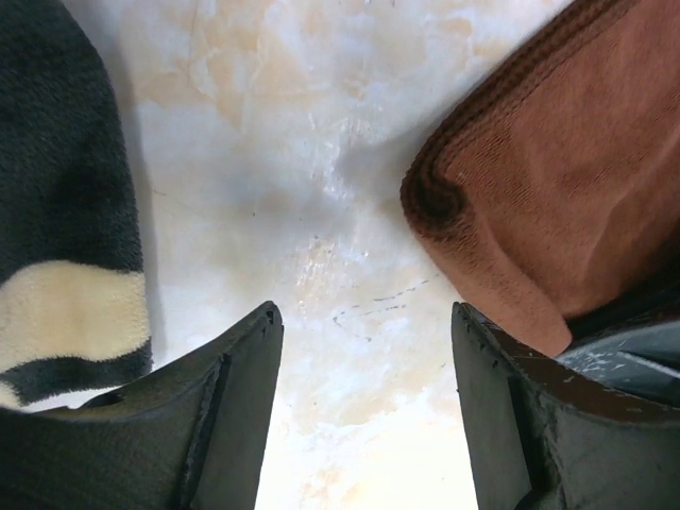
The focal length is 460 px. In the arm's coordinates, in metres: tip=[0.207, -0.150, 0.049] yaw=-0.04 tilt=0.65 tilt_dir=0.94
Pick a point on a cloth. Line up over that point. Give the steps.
Cloth: pixel (581, 165)
Going straight down, the gripper lands at: (326, 272)
Offset right in the image ≈ 0.113 m
Offset up in the image ≈ 0.039 m
Image right, in the arm's axes = (cos(yaw), sin(yaw)) = (cos(-0.04), sin(-0.04)) = (0.999, -0.040)
Image up, in the arm's axes = (-sin(yaw), cos(yaw)) = (0.040, 0.999)
Move = offset right × image right + offset up × image up = 0.113 × (0.999, -0.040) + 0.039 × (0.040, 0.999) = (0.114, 0.034) m
Goal = tip + move = (0.207, -0.150) + (0.114, 0.034) = (0.321, -0.116) m
Length of the move = √(0.114² + 0.034²) = 0.119 m
Lined up before moving (within 0.02 m)? 0.119 ≥ 0.02, so no
